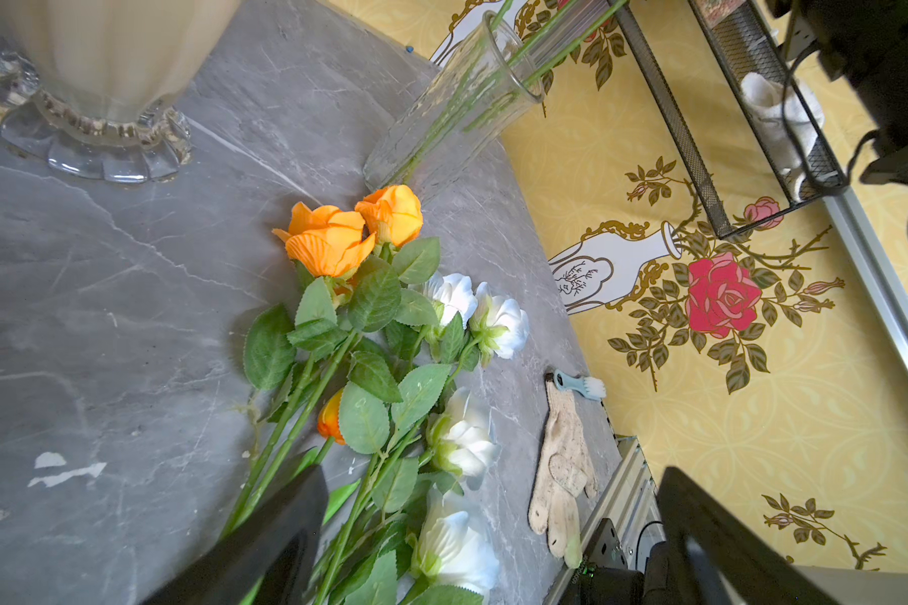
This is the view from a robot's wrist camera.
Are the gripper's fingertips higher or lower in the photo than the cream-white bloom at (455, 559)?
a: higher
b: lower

a

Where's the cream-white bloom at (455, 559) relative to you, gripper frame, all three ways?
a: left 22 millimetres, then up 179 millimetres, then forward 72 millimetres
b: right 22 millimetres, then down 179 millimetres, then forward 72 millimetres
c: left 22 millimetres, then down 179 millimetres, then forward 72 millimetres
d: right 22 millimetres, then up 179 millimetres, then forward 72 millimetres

c

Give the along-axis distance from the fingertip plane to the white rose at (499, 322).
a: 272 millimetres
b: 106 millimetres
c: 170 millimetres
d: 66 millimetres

a

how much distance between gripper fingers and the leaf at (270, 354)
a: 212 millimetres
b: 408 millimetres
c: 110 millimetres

a

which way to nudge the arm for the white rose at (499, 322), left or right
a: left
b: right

b

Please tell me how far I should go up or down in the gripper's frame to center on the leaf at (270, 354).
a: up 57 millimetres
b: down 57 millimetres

b

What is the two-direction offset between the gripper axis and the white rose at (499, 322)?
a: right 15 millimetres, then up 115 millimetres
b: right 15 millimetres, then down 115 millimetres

b

